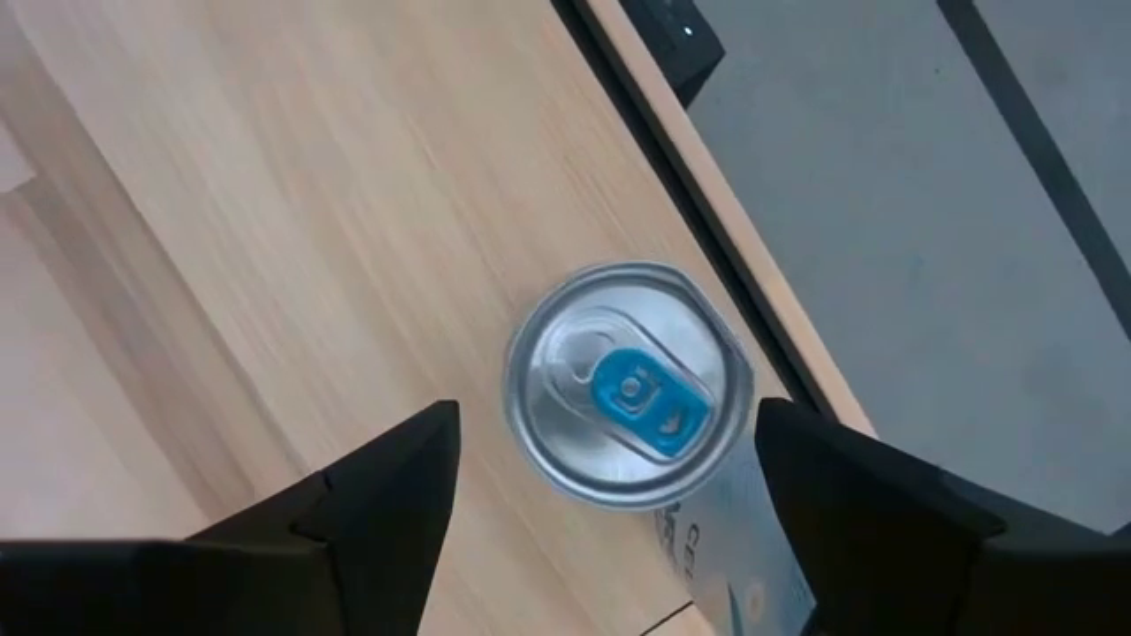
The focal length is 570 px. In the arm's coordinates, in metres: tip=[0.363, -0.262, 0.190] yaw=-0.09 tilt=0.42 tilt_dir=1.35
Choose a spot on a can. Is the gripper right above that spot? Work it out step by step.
Can: at (617, 384)
Spot straight below the gripper: (611, 416)
Gap right in the image ≈ 0.001 m
Gap up in the image ≈ 0.006 m
Image right, in the arm's axes = (cos(yaw), sin(yaw)) = (cos(-0.09), sin(-0.09)) = (0.996, -0.090)
Image up, in the arm's axes = (-sin(yaw), cos(yaw)) = (0.090, 0.996)
Move = gap right × image right + gap up × image up = 0.001 × (0.996, -0.090) + 0.006 × (0.090, 0.996) = (0.002, 0.006) m
Goal = tip + move = (0.363, -0.262) + (0.002, 0.006) = (0.365, -0.256) m
Distance to move = √(0.002² + 0.006²) = 0.006 m
Lined up (within 0.02 m)? 0.006 < 0.02, so yes
